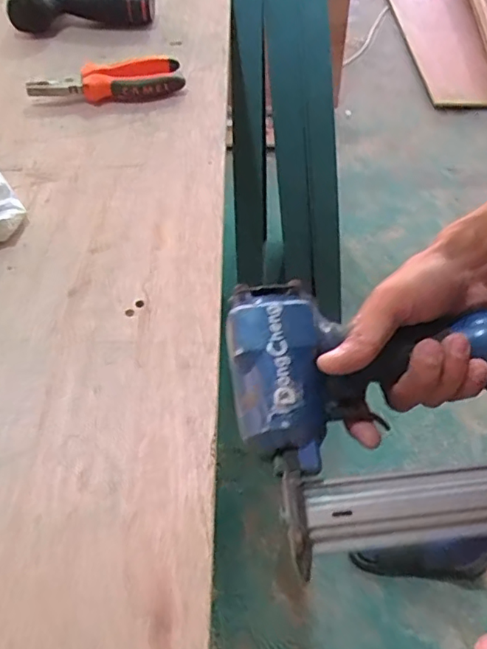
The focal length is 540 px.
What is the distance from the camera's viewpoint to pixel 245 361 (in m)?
0.331

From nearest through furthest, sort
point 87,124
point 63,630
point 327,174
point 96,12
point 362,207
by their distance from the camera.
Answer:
1. point 63,630
2. point 87,124
3. point 96,12
4. point 327,174
5. point 362,207

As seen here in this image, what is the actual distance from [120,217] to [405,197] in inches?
54.33

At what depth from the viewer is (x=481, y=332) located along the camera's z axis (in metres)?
0.356

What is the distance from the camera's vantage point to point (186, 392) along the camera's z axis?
0.404 meters

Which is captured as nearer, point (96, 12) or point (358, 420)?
point (358, 420)

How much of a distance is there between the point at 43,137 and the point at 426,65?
192.1 centimetres

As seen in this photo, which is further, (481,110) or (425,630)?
(481,110)

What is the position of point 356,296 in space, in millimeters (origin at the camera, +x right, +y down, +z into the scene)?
(340, -83, 1628)

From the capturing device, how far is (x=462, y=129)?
1931mm

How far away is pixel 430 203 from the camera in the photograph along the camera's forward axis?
1626 mm

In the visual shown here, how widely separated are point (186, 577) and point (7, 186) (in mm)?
378

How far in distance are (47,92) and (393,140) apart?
1763mm

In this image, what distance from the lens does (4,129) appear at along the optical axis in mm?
599

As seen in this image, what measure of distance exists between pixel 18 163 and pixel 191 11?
36.7 cm

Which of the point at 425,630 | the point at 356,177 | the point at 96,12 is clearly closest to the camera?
the point at 96,12

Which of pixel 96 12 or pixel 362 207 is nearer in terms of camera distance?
pixel 96 12

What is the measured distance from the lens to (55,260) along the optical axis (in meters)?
0.479

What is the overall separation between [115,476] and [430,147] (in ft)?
5.863

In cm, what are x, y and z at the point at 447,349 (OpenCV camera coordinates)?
(12.7, 1.5, 33.7)

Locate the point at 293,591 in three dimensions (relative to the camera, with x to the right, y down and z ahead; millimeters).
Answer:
(92, 495, 1023)

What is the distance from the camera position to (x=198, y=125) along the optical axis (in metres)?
0.600

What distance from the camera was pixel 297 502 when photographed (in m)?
0.306
